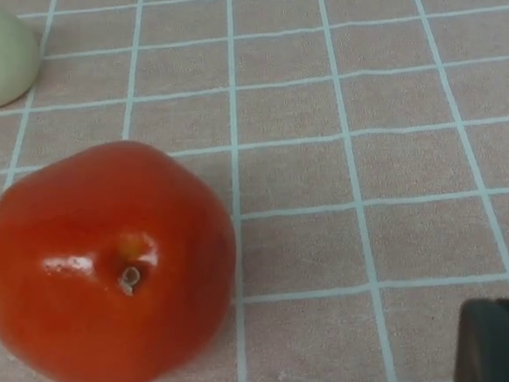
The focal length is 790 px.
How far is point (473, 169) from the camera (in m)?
0.33
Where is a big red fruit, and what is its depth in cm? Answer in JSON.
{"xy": [108, 233], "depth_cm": 22.2}
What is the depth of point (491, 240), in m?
0.30
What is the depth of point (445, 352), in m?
0.27
